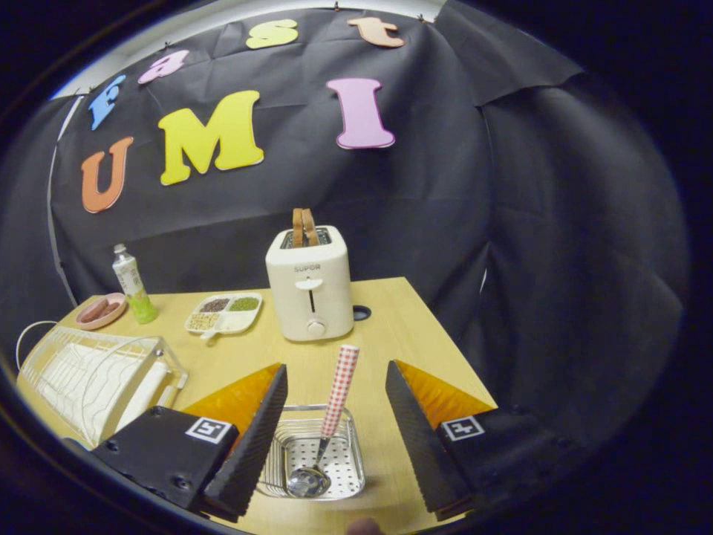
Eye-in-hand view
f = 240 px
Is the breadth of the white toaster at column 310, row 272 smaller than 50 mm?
no
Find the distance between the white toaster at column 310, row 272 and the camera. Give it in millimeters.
329
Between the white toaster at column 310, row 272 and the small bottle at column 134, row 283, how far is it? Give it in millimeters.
439
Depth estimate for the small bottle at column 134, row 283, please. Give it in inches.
15.8
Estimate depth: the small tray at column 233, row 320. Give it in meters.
0.425
